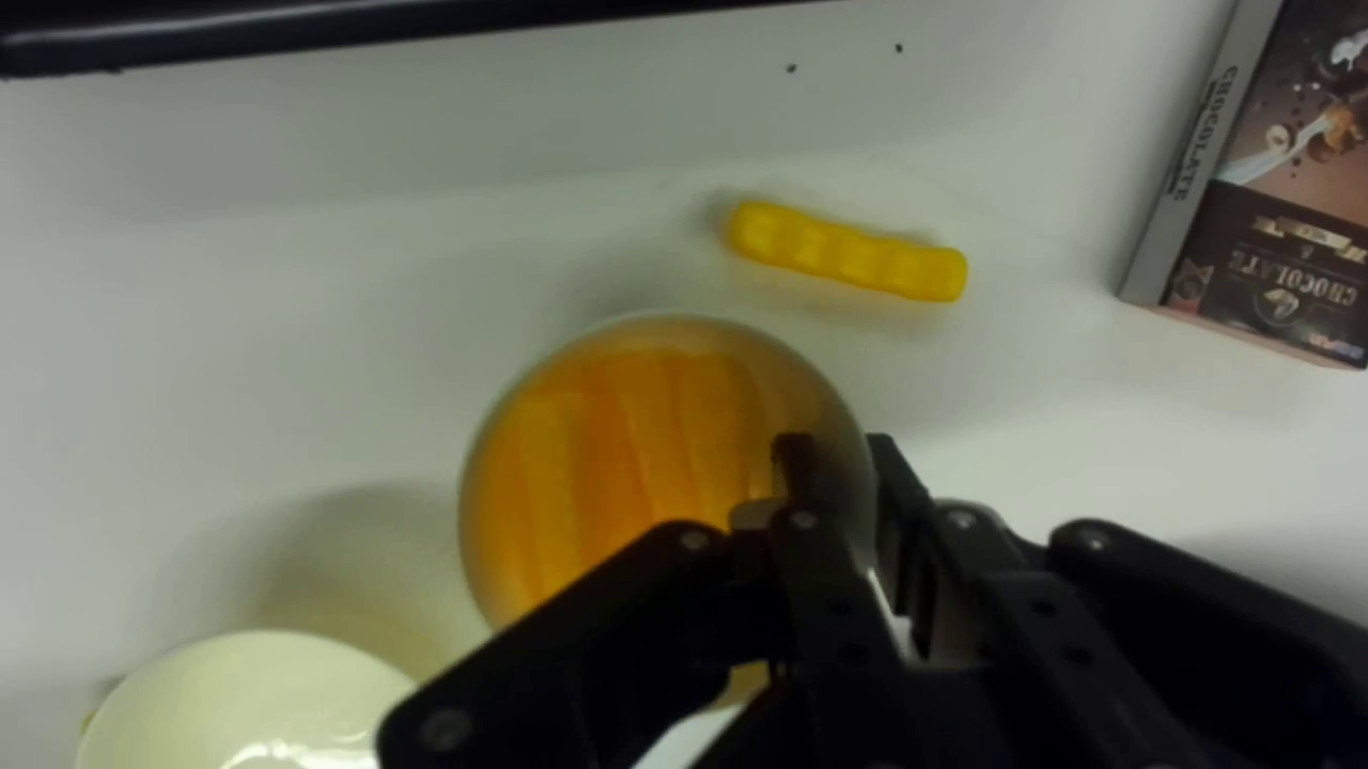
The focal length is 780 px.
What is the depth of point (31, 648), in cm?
19.0
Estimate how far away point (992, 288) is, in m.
0.180
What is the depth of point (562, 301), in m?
0.178
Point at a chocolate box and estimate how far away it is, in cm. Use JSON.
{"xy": [1271, 202], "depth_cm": 15.9}
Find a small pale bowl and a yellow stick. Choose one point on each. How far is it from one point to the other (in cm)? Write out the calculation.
Small pale bowl: at (806, 387), depth ≈ 16.8 cm
Yellow stick: at (850, 253), depth ≈ 16.7 cm
Offset in the image plane ≈ 3.0 cm
Depth offset = 16.8 - 16.7 = 0.1 cm
Straight-line distance = √(offset in the image plane² + depth offset²) = √(3.0² + 0.1²) = 3.0 cm
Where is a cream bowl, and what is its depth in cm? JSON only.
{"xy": [246, 700], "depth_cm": 17.0}
